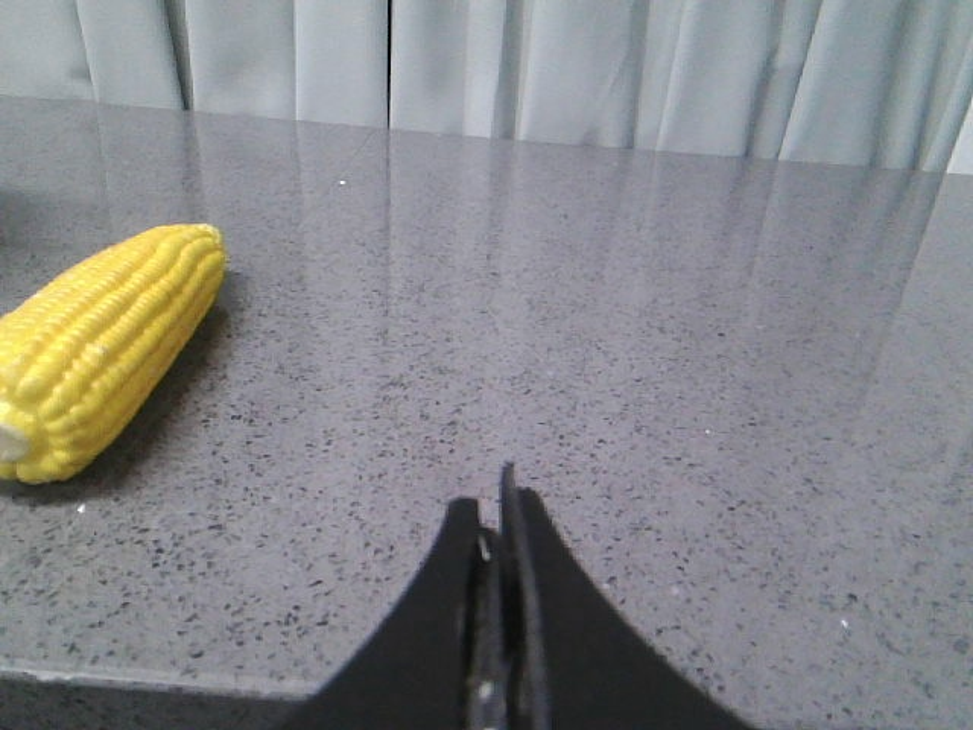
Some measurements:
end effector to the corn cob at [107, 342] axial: 0.131 m
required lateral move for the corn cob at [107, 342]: Left
